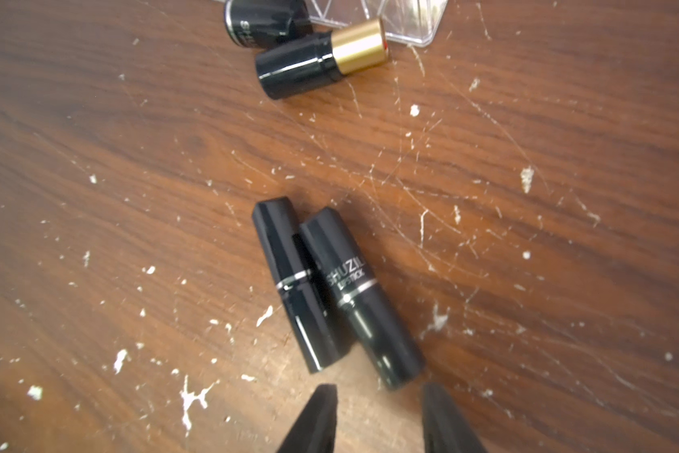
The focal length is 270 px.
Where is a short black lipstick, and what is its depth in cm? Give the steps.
Location: (260, 20)
Opposite edges: (225, 24), (311, 24)
Apparent size = 311 - 225 = 86 px
Actual size ≈ 4.6 cm
Distance from the camera = focal length × actual size / apparent size = 270 × 4.6 / 86 = 14.4 cm
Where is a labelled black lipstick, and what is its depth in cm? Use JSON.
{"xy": [356, 294], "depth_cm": 11.8}
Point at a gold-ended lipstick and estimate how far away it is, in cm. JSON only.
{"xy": [318, 58], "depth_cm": 13.2}
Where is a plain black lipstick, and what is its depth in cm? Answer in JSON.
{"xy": [297, 290], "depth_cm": 12.5}
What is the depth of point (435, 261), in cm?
12.8
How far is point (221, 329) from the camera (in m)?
0.153
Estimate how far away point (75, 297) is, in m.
0.184
